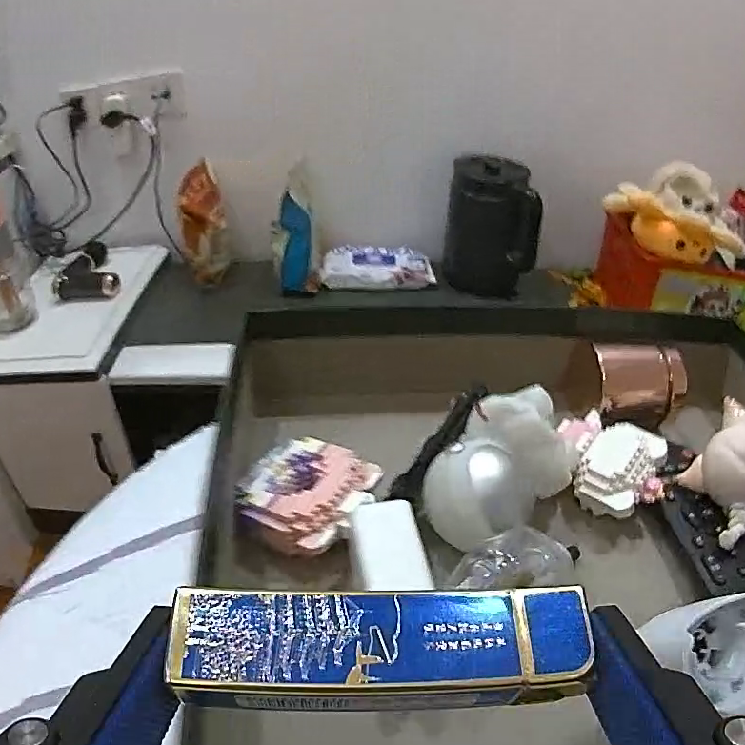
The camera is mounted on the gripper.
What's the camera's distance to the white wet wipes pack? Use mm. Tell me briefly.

Around 995 millimetres.

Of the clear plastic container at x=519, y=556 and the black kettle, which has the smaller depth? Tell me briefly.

Looks like the clear plastic container.

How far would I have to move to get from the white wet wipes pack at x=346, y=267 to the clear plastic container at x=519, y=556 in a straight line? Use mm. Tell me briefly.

I'd say 872 millimetres.

